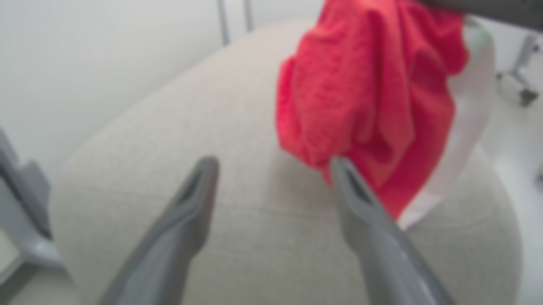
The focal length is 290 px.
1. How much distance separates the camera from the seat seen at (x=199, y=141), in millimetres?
353 millimetres
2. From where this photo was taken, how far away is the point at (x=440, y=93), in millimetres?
168 millimetres
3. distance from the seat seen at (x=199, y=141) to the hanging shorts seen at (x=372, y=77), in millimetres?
241 millimetres
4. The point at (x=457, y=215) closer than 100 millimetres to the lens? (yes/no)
no
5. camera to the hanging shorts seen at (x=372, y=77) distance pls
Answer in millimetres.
161 millimetres
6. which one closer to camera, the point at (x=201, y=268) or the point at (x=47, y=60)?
the point at (x=201, y=268)
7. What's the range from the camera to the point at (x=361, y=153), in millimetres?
185 millimetres
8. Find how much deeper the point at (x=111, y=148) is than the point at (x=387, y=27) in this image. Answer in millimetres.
229 millimetres
